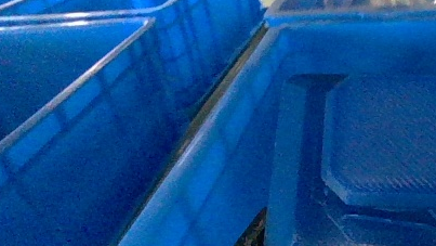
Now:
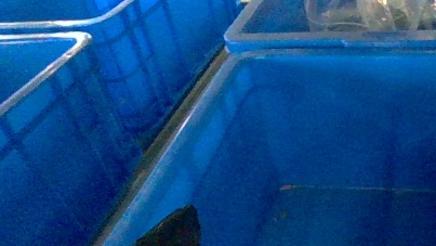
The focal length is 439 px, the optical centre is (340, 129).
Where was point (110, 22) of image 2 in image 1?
[166, 11]
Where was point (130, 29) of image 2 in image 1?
[180, 19]
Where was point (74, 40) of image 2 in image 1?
[142, 22]
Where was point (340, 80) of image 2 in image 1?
[358, 44]
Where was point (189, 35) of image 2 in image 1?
[223, 30]
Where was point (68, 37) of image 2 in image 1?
[136, 20]
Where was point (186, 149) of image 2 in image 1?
[248, 81]
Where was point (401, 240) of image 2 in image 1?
hidden
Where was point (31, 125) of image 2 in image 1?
[116, 82]
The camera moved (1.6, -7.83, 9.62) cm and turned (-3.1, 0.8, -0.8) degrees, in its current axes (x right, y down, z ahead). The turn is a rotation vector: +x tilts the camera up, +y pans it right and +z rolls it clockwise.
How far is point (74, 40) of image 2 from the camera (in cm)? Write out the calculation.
Same point in image 1: (142, 22)
Lens distortion: small
Without the rotation = (142, 22) rotated by (3.1, -0.8, 0.8) degrees = (133, -7)
Disparity in x = 133 - 74 = 59 px
Pixels from centre = 133 - 340 = -207 px
Depth = (focal length · move right - pixels from centre · move ahead) / disparity = (439 · 1.6 - (-207) · 9.62) / 59 = (702.4 - (-1991.34)) / 59 = 2693.74 / 59 = 45.7 cm
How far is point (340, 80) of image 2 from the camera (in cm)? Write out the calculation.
Same point in image 1: (358, 44)
Lens distortion: small
Without the rotation = (358, 44) rotated by (3.1, -0.8, 0.8) degrees = (353, 19)
Disparity in y = 19 - 80 = -61 px
Pixels from centre = 19 - 129 = -110 px
Depth = (focal length · move down - pixels from centre · move ahead) / disparity = (439 · (-7.83) - (-110) · 9.62) / (-61) = (-3437.37 - (-1058.2)) / (-61) = -2379.17 / (-61) = 39.0 cm
